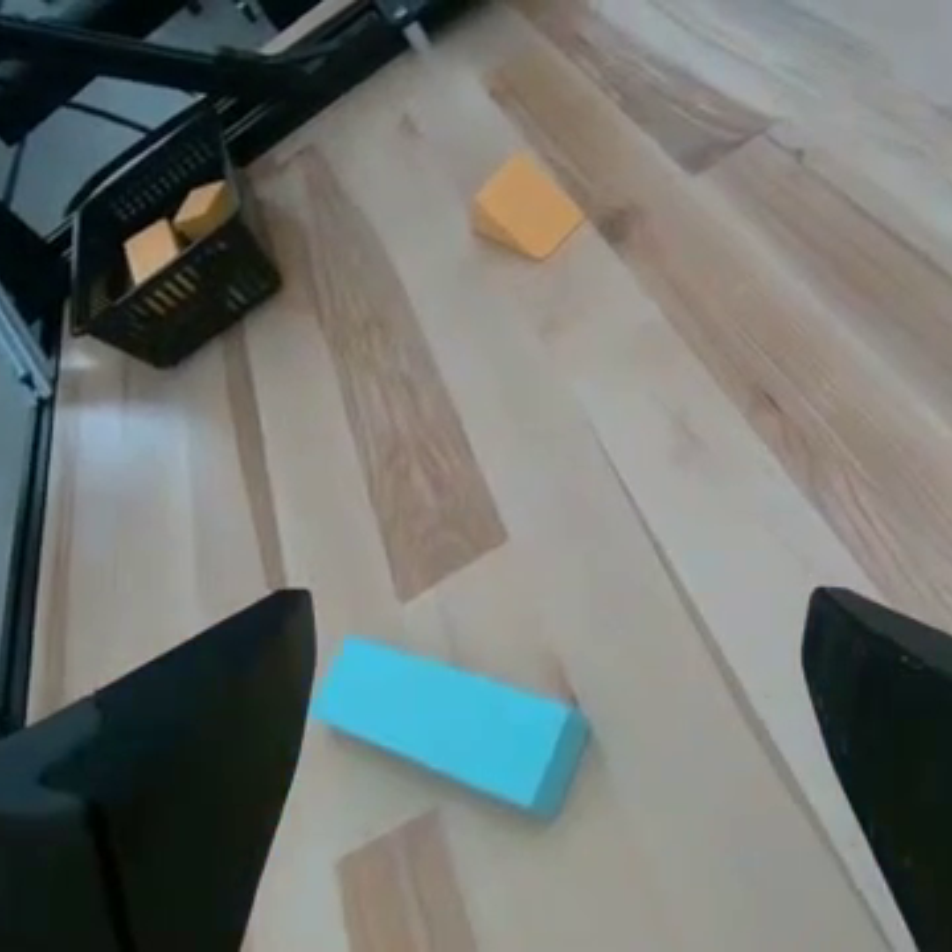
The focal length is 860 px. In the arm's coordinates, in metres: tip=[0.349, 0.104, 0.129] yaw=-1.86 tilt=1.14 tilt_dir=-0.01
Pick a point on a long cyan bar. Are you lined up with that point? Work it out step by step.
Long cyan bar: at (448, 725)
Spot straight below the gripper: (831, 885)
Error right in the picture ≈ -0.093 m
Error up in the picture ≈ 0.053 m
Picture right, in the arm's axes = (cos(yaw), sin(yaw)) = (cos(-1.86), sin(-1.86)) = (-0.285, -0.958)
Picture up, in the arm's axes = (-sin(yaw), cos(yaw)) = (0.958, -0.285)
Move = error right × picture right + error up × picture up = -0.093 × (-0.285, -0.958) + 0.053 × (0.958, -0.285) = (0.077, 0.074) m
New position = tip + move = (0.349, 0.104) + (0.077, 0.074) = (0.426, 0.178) m
Length of the move = √(0.077² + 0.074²) = 0.107 m
Lined up (within 0.02 m)? 0.107 ≥ 0.02, so no
